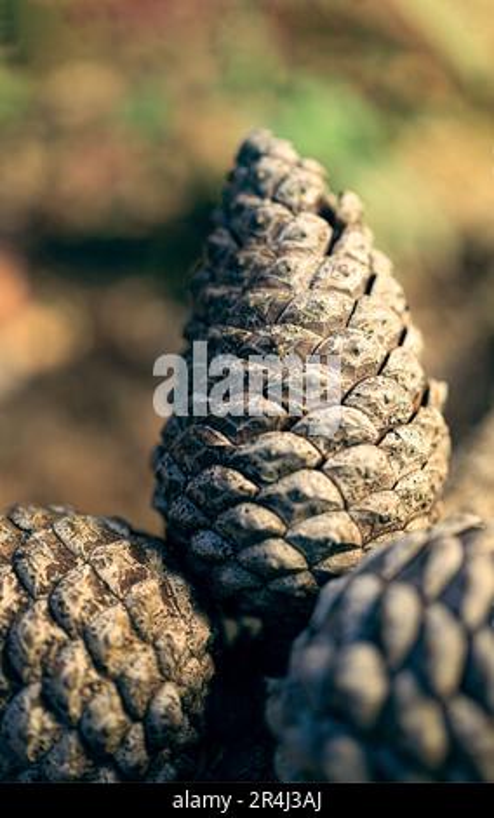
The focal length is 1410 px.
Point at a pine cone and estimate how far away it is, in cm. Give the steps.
Position in the image: (273, 456)
Edge pixels: (294, 623), (305, 160)
Apparent size = sqrt((305 - 294)**2 + (623 - 160)**2) = 463 px
Actual size ~ 8.2 cm
Distance from the camera = focal length * actual size / apparent size = 1410 * 8.2 / 463 = 25.0 cm
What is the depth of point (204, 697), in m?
0.24
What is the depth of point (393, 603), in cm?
21.6
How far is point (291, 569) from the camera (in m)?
0.24
